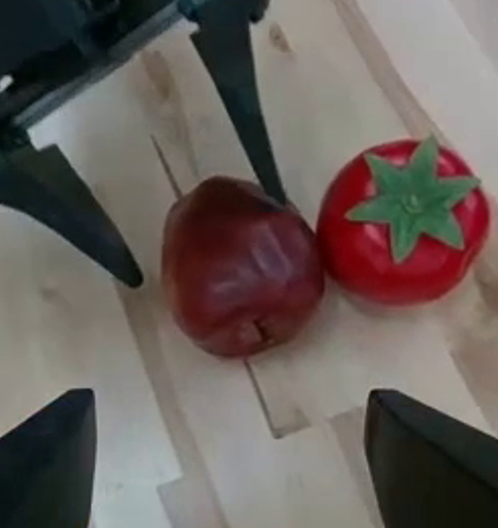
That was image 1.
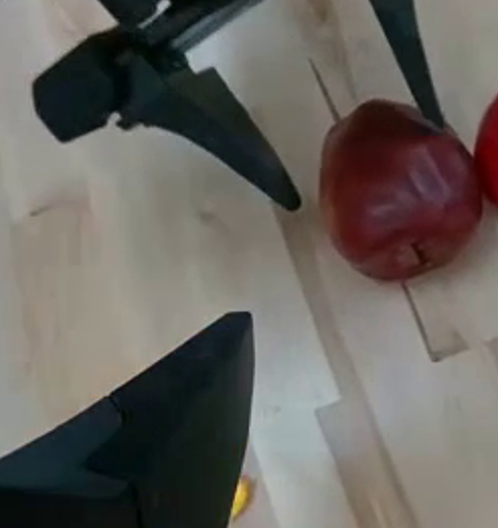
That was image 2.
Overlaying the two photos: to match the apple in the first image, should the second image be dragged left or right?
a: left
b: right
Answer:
a
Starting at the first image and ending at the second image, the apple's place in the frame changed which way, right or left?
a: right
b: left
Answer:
a
